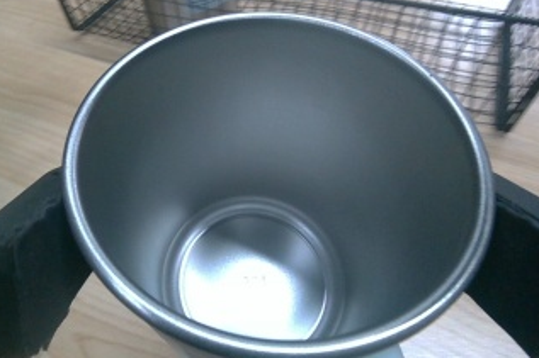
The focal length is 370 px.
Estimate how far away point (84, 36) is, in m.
0.362
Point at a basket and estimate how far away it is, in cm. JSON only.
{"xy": [439, 5], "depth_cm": 20.3}
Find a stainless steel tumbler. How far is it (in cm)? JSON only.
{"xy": [279, 192], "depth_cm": 12.4}
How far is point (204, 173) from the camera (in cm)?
11.5
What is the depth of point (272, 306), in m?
0.105
